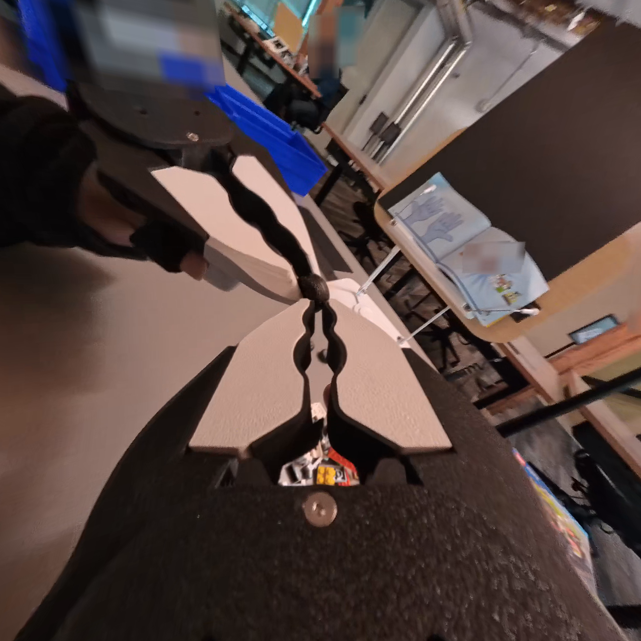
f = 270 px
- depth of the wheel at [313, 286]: 14.0 cm.
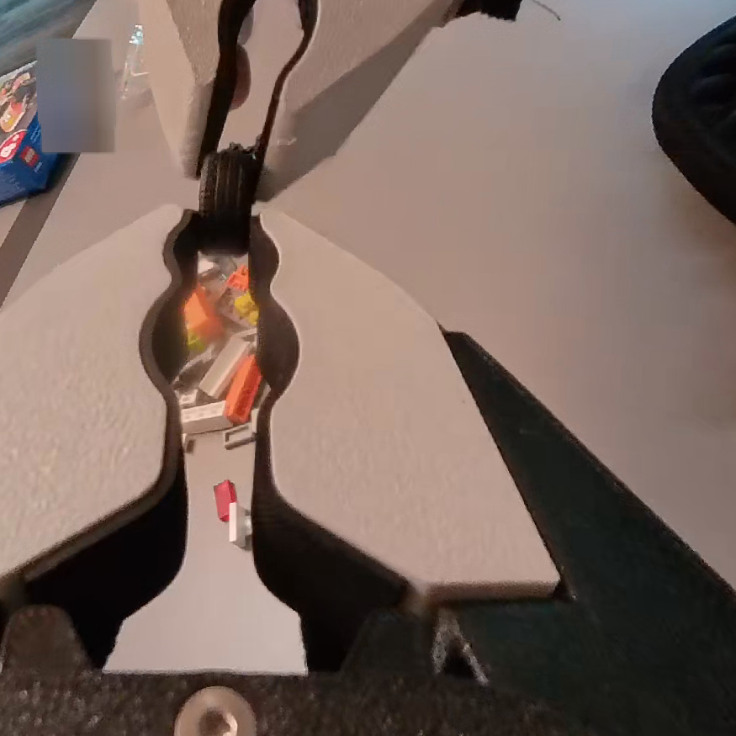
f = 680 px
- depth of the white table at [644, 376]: 25.9 cm.
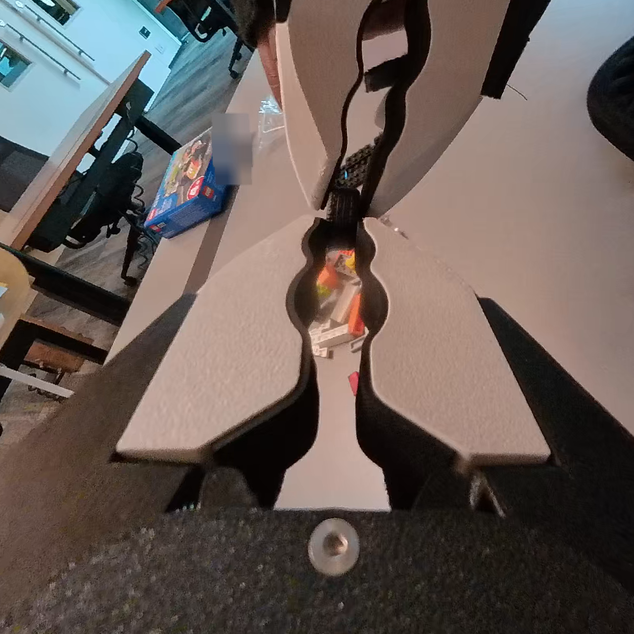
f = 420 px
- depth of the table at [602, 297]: 21.7 cm.
